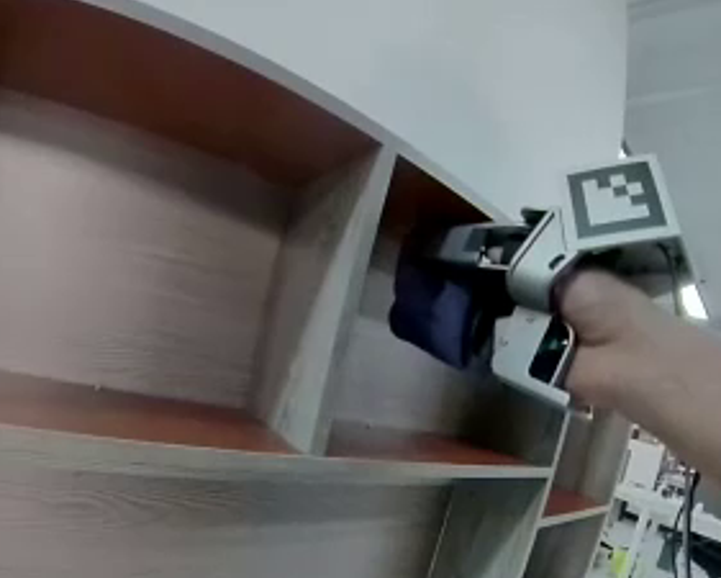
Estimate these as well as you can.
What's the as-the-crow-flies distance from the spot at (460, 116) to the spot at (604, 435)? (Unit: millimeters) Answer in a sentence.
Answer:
A string stretched from the spot at (460, 116) to the spot at (604, 435) would measure 546 mm.
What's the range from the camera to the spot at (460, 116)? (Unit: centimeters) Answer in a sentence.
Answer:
The camera is separated from the spot at (460, 116) by 50.2 cm.
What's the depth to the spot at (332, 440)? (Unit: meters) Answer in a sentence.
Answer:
Measured from the camera, the spot at (332, 440) is 0.283 m away.
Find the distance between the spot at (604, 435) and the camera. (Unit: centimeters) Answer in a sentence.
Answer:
From where the picture was taken, the spot at (604, 435) is about 54.7 cm away.
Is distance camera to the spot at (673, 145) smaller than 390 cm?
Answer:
Yes
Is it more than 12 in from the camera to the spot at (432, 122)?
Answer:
Yes
